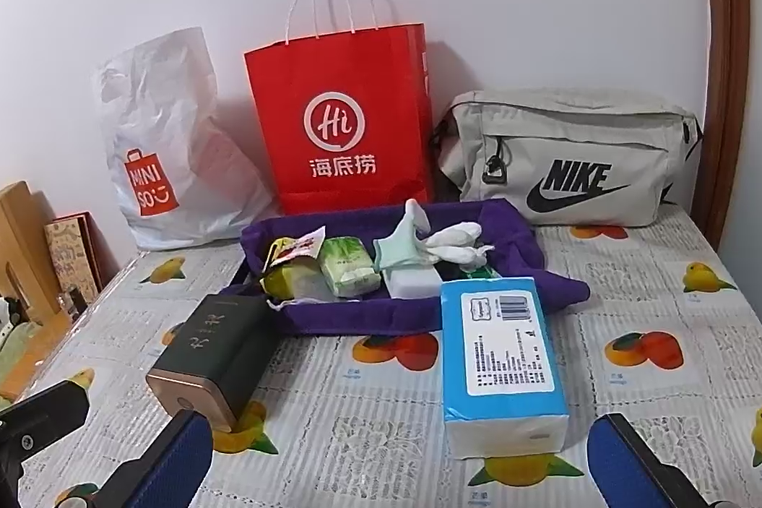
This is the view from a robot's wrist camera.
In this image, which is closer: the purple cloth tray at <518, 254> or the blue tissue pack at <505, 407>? Closer: the blue tissue pack
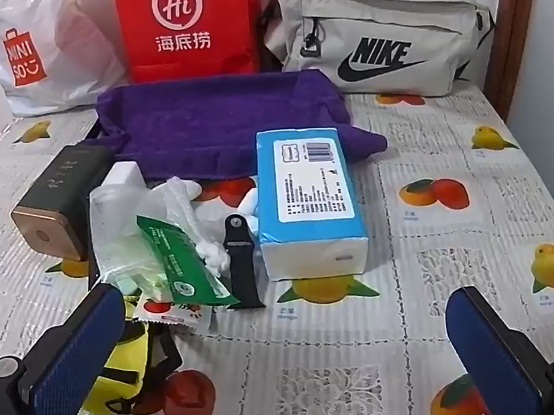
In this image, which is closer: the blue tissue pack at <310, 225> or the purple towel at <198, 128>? Closer: the blue tissue pack
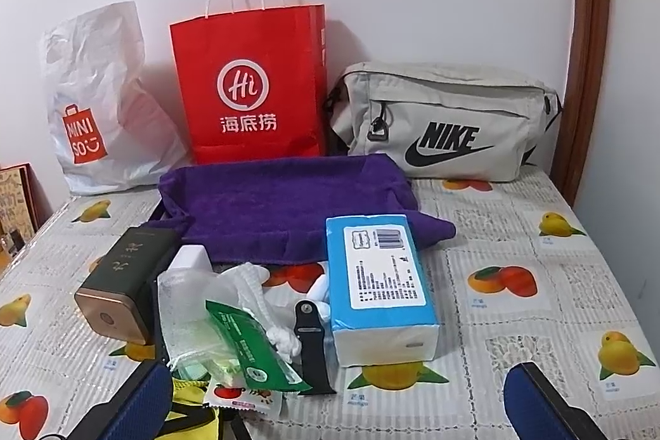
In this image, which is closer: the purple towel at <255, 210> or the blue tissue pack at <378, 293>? Closer: the blue tissue pack
